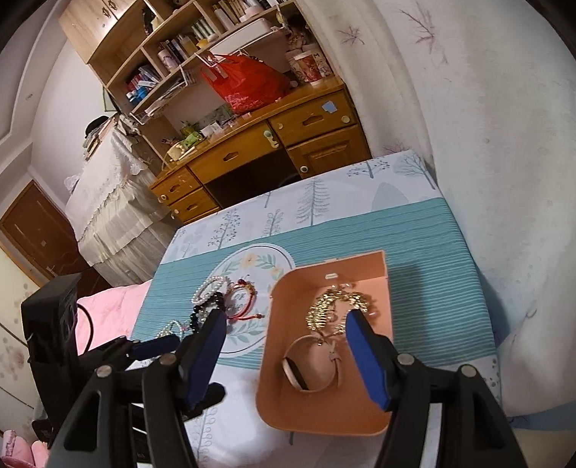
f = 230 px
Q: Camera-to-spot at (199, 426) range?
A: 8.4 inches.
Q: Camera-to-red bag @ (247, 81) range?
A: 34.3 inches.
Q: Camera-to-tray @ (323, 408) range?
A: 7.0 inches.
Q: Camera-to-wooden desk @ (270, 142) range?
A: 37.7 inches.
Q: Camera-to-spot at (240, 406) range?
A: 8.6 inches.
Q: Camera-to-spot at (351, 181) range?
A: 16.1 inches.
Q: Length of the straight line joining the red bag @ (247, 81) and the wooden desk @ (270, 142)?
A: 12.5 inches.
Q: What's the range from the camera to the spot at (226, 260)?
A: 16.9 inches.
